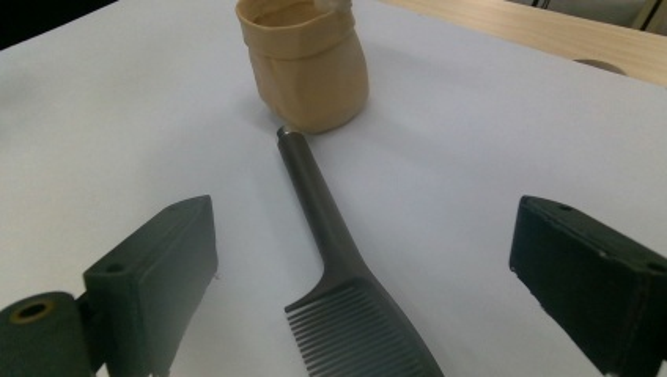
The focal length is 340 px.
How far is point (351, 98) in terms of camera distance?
0.230 m

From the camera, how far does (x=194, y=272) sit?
0.083m

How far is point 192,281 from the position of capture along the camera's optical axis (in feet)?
0.270

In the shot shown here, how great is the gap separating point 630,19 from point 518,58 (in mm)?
1272

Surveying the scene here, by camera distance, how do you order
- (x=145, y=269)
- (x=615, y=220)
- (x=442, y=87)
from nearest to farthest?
(x=145, y=269)
(x=615, y=220)
(x=442, y=87)

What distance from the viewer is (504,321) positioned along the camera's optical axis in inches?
5.92

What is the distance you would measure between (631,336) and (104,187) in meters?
0.285

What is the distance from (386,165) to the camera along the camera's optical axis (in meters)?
0.216

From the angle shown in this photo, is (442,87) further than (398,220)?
Yes

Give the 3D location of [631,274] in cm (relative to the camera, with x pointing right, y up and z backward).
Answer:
(5.4, -1.6, -6.1)

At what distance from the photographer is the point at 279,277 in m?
0.180

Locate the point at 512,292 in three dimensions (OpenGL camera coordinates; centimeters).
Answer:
(8.3, -4.9, -15.7)

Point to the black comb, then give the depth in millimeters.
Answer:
[346,289], 165 millimeters

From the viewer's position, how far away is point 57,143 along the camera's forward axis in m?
0.287

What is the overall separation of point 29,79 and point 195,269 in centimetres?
43.2

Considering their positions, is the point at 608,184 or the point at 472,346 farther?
the point at 608,184

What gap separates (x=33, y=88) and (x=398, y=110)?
0.377 metres

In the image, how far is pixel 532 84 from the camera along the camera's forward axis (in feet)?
0.799
